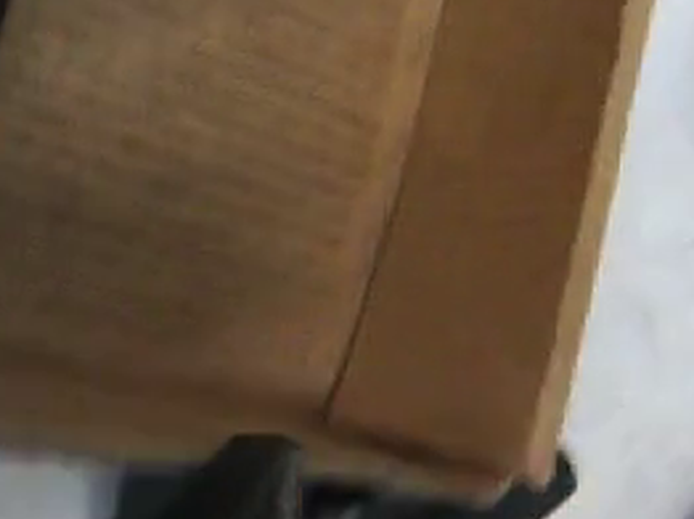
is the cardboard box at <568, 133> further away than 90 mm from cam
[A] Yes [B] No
A
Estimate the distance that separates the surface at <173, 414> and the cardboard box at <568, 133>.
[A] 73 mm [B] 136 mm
A
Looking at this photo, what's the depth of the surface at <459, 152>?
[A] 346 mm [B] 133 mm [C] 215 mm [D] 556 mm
C
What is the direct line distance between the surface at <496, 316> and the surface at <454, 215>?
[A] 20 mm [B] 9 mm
A
